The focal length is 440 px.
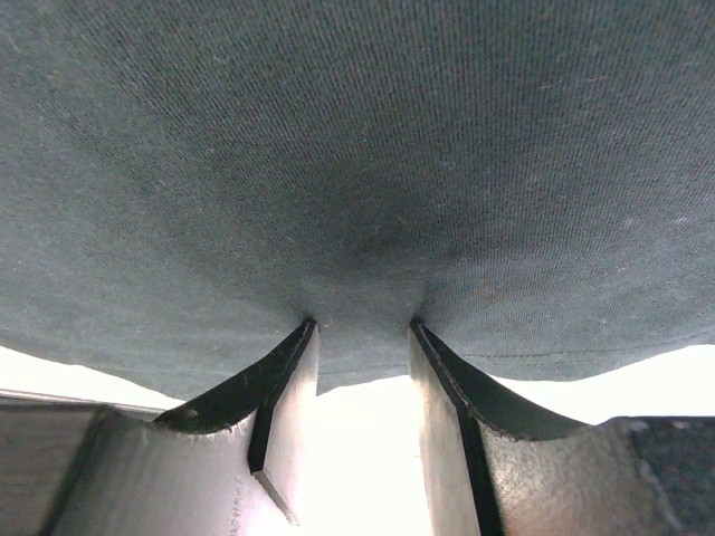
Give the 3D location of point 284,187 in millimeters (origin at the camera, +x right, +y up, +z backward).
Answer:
(-16, 17, -86)

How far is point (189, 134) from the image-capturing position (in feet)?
0.25

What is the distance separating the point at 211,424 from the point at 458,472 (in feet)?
0.13

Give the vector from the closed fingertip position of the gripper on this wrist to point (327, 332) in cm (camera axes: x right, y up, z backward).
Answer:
(-1.2, -0.2, -0.2)

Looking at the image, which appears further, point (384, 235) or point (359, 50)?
point (384, 235)

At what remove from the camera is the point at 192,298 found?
0.438ft

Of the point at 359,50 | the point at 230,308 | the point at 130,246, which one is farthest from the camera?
the point at 230,308

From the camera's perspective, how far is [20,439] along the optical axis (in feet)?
0.11

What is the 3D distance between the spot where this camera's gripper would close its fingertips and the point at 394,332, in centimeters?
1.1

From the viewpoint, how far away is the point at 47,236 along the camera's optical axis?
10.4cm

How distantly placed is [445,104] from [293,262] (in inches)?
2.28

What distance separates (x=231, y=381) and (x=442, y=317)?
0.234 ft

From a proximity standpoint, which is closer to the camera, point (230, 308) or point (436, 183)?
point (436, 183)

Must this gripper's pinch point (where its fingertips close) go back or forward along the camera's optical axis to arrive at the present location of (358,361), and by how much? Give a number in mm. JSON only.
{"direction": "forward", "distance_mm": 30}

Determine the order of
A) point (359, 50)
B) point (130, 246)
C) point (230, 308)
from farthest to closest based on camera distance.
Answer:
point (230, 308) → point (130, 246) → point (359, 50)

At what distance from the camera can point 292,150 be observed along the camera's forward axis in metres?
0.08

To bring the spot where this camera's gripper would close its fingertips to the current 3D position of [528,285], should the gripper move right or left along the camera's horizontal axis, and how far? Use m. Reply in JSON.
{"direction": "right", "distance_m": 0.046}

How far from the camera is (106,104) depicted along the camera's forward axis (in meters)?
0.07

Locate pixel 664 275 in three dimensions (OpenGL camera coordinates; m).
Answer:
(0.079, 0.000, -0.115)

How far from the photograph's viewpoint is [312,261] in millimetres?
111

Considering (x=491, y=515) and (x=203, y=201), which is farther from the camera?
(x=203, y=201)

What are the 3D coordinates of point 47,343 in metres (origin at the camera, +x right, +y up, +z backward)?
(-0.128, -0.027, -0.174)

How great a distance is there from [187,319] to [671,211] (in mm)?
141

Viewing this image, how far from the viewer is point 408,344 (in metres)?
0.15

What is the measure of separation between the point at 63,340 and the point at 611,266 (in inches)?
7.55

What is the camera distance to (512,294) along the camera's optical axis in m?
0.12

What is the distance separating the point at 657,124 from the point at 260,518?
9.1 centimetres
